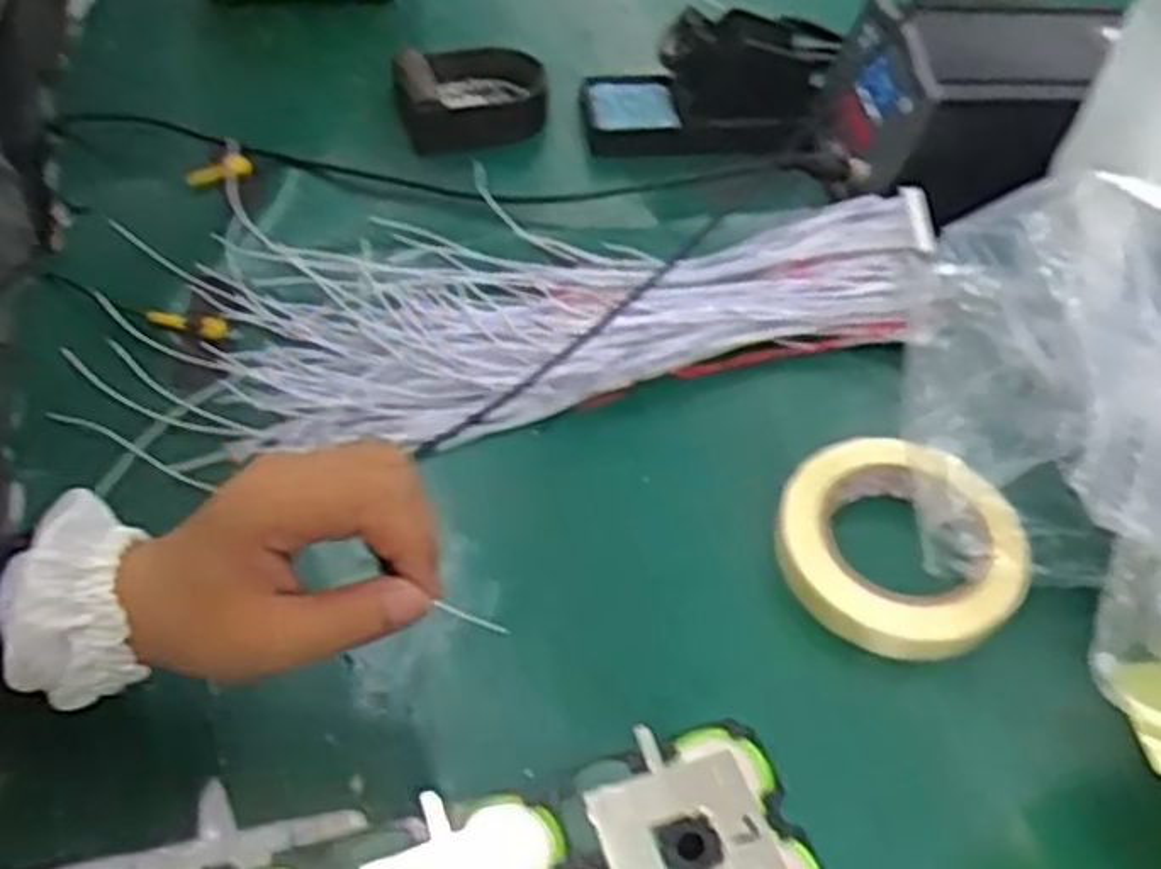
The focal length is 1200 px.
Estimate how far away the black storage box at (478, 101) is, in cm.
84.7
